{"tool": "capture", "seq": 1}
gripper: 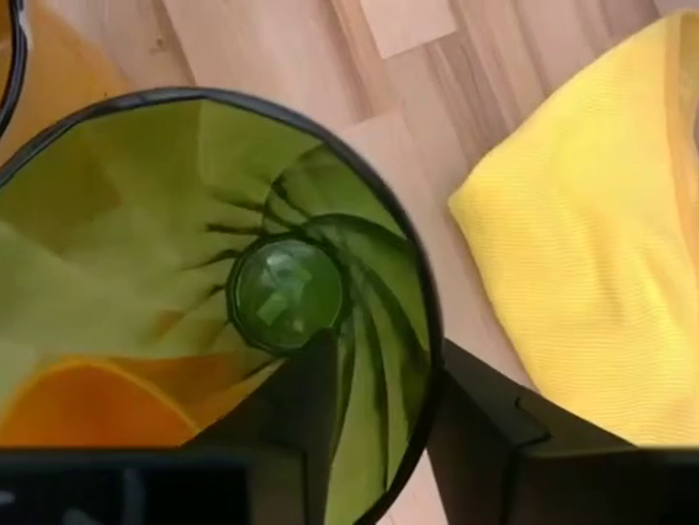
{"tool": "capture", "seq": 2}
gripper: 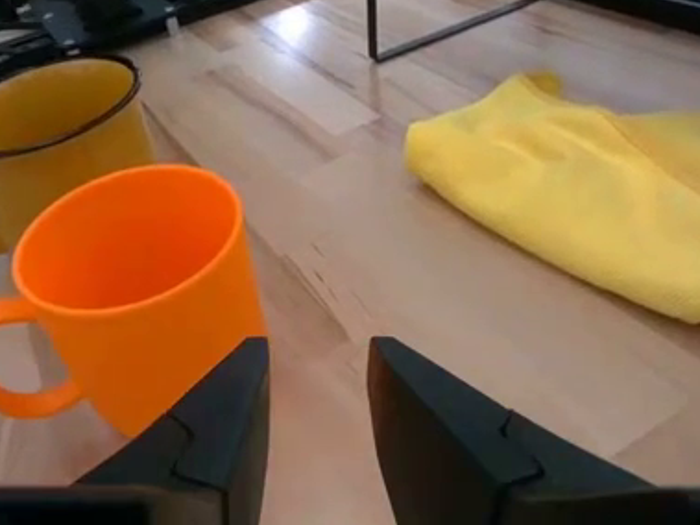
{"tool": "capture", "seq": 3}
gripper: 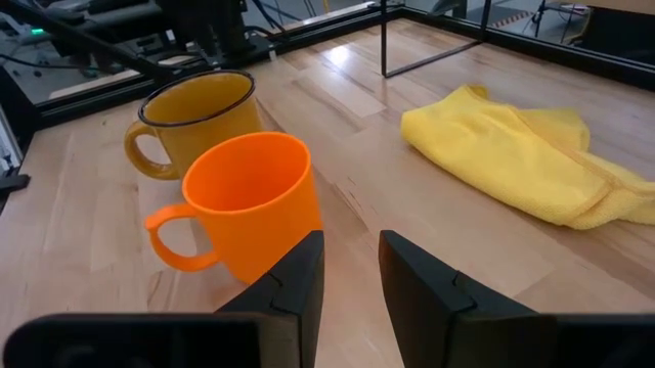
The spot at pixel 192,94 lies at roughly 13.8 inches from the camera.
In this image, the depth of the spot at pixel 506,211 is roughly 11.1 inches.
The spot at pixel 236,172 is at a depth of 10.1 inches.
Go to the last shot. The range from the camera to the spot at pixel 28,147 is 19.3 inches.
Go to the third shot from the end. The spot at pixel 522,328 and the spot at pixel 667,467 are 7.7 inches apart.
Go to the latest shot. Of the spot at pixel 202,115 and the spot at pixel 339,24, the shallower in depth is the spot at pixel 202,115.
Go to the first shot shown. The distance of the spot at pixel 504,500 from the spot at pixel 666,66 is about 9.4 inches.
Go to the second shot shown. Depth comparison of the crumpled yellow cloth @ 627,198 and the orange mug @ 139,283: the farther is the crumpled yellow cloth.
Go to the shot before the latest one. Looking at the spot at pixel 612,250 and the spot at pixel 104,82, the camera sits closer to the spot at pixel 612,250.
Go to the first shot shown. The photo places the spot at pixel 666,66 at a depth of 8.8 inches.
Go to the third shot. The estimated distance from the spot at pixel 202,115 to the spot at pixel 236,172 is 5.5 inches.
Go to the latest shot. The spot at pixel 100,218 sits 13.6 inches from the camera.
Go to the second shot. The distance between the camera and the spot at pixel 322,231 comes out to 13.7 inches.
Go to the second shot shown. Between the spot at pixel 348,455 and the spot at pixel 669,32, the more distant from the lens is the spot at pixel 669,32.
